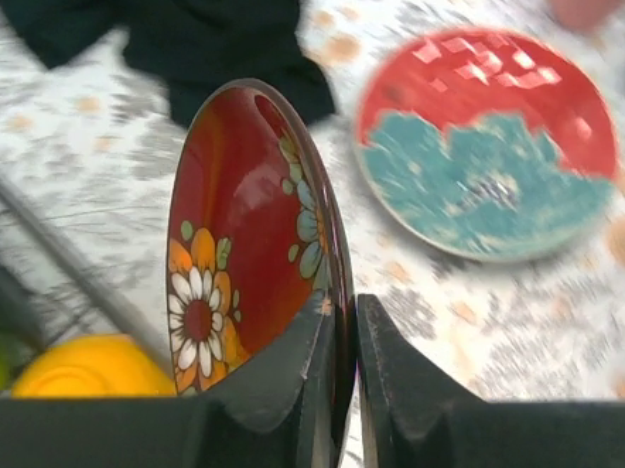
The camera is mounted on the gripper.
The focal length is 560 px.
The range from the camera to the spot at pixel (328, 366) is 11 centimetres.
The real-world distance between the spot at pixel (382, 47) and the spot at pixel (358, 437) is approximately 34 centimetres.
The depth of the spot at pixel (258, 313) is 21 centimetres.
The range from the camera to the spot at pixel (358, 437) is 39 centimetres.
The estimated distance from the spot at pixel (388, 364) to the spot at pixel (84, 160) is 44 centimetres.
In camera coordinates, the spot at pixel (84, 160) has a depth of 47 centimetres.
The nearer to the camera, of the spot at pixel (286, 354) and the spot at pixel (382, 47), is the spot at pixel (286, 354).
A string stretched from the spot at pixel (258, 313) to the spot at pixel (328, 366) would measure 10 centimetres.
